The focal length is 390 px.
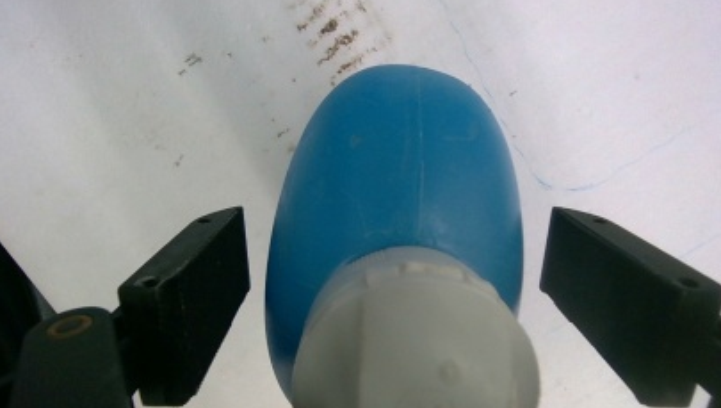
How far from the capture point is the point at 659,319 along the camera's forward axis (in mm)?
67

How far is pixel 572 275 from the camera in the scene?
91 mm

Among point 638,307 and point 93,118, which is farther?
point 93,118

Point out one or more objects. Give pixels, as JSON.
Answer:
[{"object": "bottle", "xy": [401, 180]}]

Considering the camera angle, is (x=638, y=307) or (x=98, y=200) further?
(x=98, y=200)

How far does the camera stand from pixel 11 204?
0.23 m

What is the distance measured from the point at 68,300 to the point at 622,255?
29.2cm

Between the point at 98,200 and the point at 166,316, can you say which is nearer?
the point at 166,316

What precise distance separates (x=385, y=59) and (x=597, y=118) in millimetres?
132

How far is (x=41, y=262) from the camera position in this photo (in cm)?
23.7

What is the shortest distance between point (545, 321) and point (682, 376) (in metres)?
0.20

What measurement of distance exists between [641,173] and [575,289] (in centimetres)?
19.7

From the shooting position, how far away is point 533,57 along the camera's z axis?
0.23 metres

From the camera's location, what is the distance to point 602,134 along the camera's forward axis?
233mm

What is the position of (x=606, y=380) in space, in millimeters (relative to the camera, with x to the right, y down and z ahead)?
(166, 120, 260)

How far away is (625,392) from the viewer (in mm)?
262

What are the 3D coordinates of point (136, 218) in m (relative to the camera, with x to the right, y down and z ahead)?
(-0.137, 0.009, 0.234)

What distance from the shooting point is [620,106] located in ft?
0.76
